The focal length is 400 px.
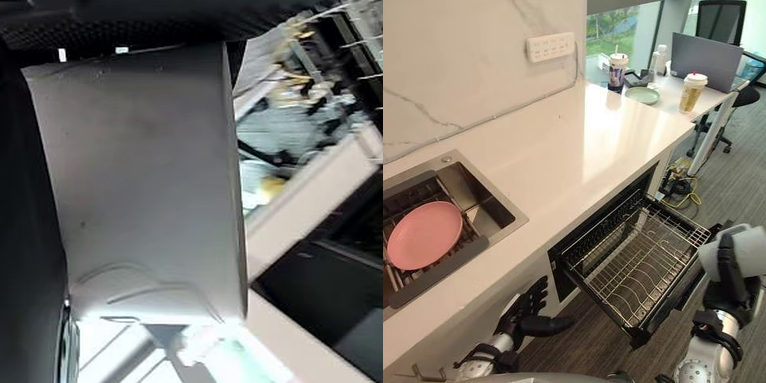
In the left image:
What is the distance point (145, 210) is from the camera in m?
0.088

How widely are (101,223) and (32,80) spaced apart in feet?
0.120

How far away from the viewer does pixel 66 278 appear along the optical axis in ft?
0.277

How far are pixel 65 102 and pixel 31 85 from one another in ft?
0.033

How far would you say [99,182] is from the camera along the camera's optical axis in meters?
0.086

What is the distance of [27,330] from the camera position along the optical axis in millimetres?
65

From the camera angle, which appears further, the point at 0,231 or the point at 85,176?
the point at 85,176

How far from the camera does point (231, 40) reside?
8.4cm

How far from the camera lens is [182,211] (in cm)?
8.8

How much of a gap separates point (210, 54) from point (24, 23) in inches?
1.49

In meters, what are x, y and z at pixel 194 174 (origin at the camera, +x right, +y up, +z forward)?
(0.001, 0.003, 0.086)

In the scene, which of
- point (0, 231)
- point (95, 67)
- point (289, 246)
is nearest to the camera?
point (0, 231)

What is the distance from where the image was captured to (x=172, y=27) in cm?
7.1

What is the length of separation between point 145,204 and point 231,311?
0.031 m

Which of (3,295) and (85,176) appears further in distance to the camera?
(85,176)

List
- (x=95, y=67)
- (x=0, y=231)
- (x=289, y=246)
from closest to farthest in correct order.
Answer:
(x=0, y=231), (x=95, y=67), (x=289, y=246)

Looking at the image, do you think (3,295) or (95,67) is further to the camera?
(95,67)

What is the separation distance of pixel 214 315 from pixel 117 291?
2.3cm

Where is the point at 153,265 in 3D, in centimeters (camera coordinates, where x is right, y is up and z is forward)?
(-0.9, -1.7, 9.2)

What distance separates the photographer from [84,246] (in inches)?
3.48

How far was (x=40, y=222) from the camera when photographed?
64 millimetres

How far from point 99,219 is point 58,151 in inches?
0.69

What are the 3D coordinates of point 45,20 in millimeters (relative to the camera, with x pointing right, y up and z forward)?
(-24, 29, 63)
